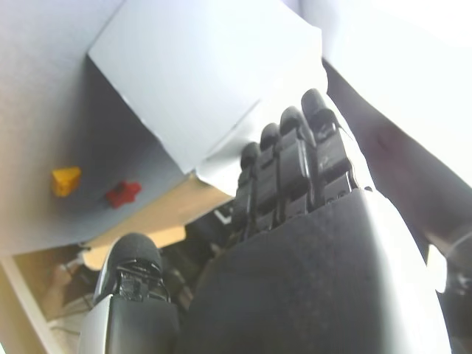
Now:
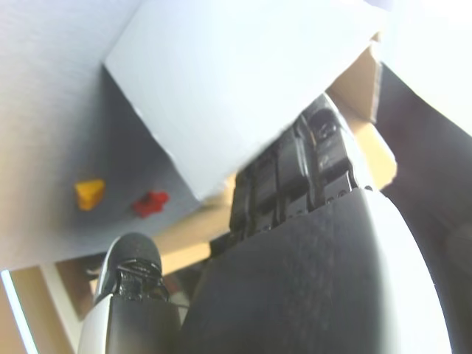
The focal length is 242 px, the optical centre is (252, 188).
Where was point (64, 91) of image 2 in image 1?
[49, 78]
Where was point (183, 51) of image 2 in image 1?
[166, 47]
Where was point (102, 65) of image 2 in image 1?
[86, 55]
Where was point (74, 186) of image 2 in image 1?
[51, 173]
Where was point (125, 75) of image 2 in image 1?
[110, 65]
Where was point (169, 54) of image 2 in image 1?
[154, 49]
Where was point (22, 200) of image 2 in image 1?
[0, 187]
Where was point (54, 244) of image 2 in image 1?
[27, 234]
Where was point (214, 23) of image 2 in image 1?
[194, 24]
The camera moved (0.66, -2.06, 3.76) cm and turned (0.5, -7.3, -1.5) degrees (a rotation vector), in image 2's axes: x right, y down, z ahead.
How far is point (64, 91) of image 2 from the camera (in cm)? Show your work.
Match in image 1: (49, 78)
Lens distortion: small
Without the rotation = (49, 78) rotated by (-0.5, 7.3, 1.5) degrees = (100, 86)
Disparity in x = 100 − 64 = 36 px
Pixels from centre = 100 − 252 = -152 px
Depth = (focal length × move right − pixels from centre × move ahead) ÷ disparity = (242 × 0.66 − (-152) × 3.76) ÷ 36 = (159.72 − (-571.52)) ÷ 36 = 731.24 ÷ 36 = 20.3 cm
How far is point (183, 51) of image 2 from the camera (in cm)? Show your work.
Match in image 1: (166, 47)
Lens distortion: small
Without the rotation = (166, 47) rotated by (-0.5, 7.3, 1.5) degrees = (203, 53)
Disparity in x = 203 − 183 = 20 px
Pixels from centre = 203 − 252 = -49 px
Depth = (focal length × move right − pixels from centre × move ahead) ÷ disparity = (242 × 0.66 − (-49) × 3.76) ÷ 20 = (159.72 − (-184.24)) ÷ 20 = 343.96 ÷ 20 = 17.2 cm
